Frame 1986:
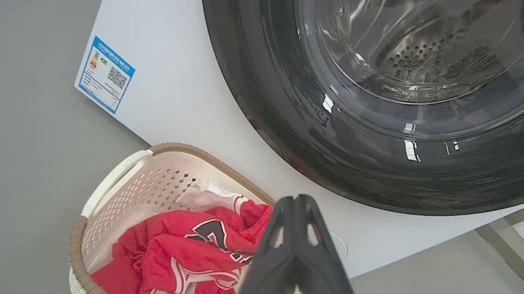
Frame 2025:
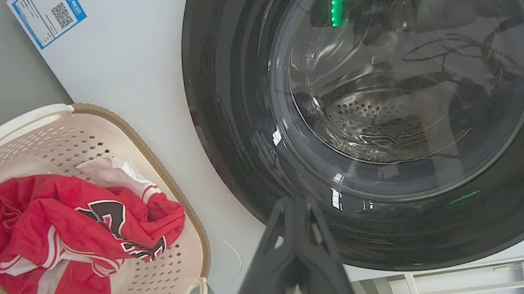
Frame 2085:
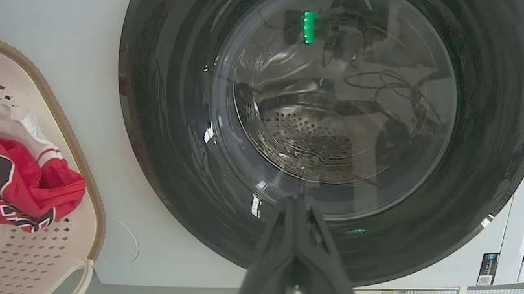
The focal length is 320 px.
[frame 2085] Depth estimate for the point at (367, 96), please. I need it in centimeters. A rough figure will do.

35 cm.

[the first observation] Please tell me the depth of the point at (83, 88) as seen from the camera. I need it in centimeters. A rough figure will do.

Depth: 50 cm.

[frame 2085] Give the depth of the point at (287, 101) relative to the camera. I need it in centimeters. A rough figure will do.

Looks like 38 cm.

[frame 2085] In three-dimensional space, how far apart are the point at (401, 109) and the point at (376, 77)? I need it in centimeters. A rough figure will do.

Just about 5 cm.

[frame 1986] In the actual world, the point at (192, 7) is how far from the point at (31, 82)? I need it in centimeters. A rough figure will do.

Roughly 29 cm in a straight line.

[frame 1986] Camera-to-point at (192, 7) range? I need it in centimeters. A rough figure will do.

36 cm or so.

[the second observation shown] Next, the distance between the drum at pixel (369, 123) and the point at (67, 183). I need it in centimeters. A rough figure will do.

roughly 36 cm

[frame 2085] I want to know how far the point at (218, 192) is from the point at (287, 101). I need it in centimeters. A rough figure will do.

Estimated: 14 cm.

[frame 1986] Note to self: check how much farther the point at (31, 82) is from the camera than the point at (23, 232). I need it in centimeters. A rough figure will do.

Around 10 cm, I think.

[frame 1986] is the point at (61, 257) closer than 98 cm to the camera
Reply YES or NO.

YES

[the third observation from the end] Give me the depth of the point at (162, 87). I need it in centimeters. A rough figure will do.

About 44 cm from the camera.

